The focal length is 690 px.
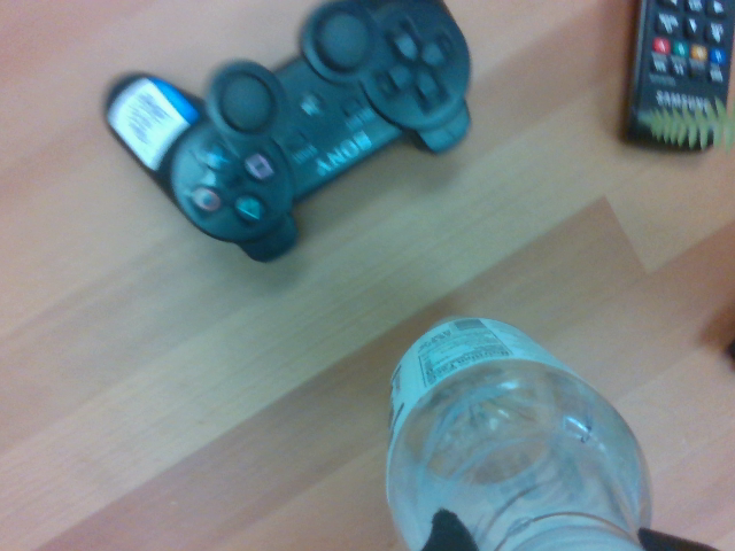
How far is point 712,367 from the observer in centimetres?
34.2

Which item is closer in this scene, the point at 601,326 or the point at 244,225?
the point at 244,225

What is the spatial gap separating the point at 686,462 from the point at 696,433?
0.015 m

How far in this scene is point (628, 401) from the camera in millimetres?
337

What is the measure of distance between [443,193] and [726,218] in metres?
0.139

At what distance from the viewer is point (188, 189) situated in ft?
0.857

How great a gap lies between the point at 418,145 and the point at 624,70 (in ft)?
0.343

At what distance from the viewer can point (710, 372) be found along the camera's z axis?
342mm

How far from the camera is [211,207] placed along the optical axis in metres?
0.264

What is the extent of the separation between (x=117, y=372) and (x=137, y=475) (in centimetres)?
4.7

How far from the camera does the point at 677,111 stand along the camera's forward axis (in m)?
0.306

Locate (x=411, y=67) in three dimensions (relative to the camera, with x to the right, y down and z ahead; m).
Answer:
(0.017, -0.080, 0.267)

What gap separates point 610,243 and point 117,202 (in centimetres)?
22.5

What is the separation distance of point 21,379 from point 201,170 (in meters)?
0.126

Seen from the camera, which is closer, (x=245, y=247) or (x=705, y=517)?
(x=245, y=247)

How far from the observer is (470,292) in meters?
0.323

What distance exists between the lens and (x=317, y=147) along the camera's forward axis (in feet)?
0.891

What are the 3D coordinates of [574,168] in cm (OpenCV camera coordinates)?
(9.7, -5.1, 32.5)

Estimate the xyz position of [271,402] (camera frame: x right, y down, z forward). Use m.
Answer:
(-0.043, 0.057, 0.314)

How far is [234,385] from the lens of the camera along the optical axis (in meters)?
0.312
